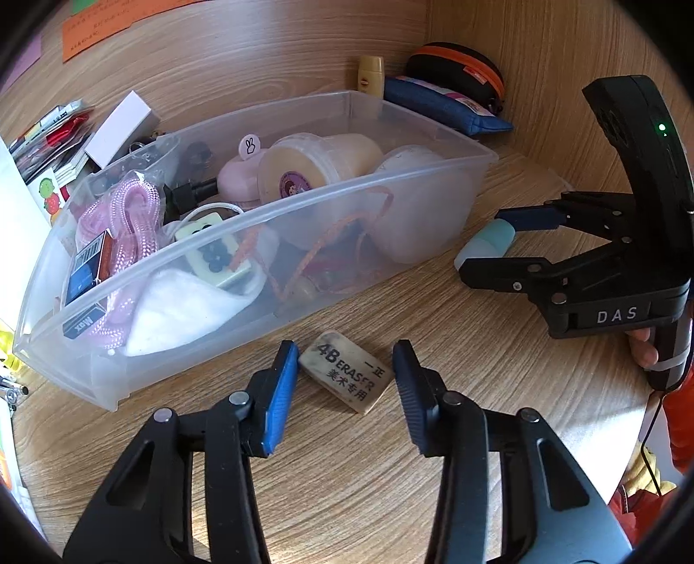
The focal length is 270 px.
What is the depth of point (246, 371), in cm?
12.2
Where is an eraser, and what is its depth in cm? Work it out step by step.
Location: (344, 375)
Endpoints: (311, 343), (381, 396)
Span in pixels = sqrt((381 - 311)**2 + (396 - 343)**2) = 88 px
Real span ~ 3.9 cm
Depth = focal length * real span / span in pixels = 270 * 3.9 / 88 = 12.0 cm
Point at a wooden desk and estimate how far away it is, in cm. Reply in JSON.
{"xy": [433, 277], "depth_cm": 16.0}
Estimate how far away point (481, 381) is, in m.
0.117
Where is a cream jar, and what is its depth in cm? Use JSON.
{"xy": [312, 165], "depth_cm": 12.1}
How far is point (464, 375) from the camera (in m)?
0.120
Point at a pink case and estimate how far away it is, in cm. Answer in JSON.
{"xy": [238, 178], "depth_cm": 16.0}
